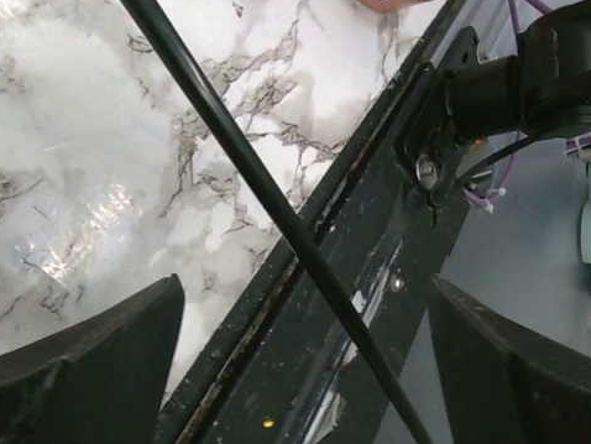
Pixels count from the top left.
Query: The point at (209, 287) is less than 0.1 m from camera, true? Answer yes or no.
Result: No.
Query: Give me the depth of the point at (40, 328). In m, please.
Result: About 0.191 m.
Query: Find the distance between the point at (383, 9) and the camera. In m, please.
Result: About 0.364 m.
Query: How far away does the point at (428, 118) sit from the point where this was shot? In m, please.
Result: About 0.394 m.
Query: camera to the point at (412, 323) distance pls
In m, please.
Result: About 0.366 m.
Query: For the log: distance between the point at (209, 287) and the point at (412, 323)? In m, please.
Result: About 0.184 m.
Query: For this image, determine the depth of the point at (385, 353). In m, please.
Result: About 0.339 m.
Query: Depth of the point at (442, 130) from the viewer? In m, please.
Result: About 0.403 m.
